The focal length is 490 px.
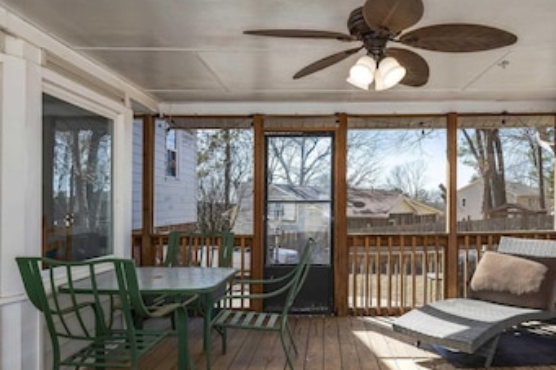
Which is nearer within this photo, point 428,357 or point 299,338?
point 428,357

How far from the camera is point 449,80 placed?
4.49 metres

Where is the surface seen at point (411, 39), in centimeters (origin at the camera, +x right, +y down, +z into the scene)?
(72, -77, 254)

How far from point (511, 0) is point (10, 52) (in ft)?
10.0

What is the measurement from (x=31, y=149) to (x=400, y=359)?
3.01 meters

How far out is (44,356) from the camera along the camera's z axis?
352 cm

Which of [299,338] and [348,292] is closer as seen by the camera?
[299,338]

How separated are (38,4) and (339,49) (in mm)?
1941

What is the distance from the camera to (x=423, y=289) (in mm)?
5300

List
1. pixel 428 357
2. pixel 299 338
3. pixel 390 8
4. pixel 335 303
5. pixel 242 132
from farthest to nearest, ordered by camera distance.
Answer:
pixel 242 132, pixel 335 303, pixel 299 338, pixel 428 357, pixel 390 8

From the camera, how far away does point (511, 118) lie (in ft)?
17.1

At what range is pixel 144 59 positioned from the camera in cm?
429

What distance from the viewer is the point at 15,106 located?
3351 mm

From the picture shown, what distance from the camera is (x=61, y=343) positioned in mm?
3777

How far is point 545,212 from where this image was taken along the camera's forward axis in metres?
5.34

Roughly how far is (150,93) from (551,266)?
4350 mm

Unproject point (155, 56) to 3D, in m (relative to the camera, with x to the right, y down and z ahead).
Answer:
(-0.93, -1.02, 4.18)

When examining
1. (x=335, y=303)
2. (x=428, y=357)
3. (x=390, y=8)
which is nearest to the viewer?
(x=390, y=8)

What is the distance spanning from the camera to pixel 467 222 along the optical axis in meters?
5.45

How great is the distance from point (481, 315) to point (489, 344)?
30 cm

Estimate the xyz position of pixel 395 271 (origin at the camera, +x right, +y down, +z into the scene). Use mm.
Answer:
(1359, 992, 5387)

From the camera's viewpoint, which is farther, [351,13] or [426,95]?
[426,95]

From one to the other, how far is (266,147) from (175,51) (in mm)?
1842
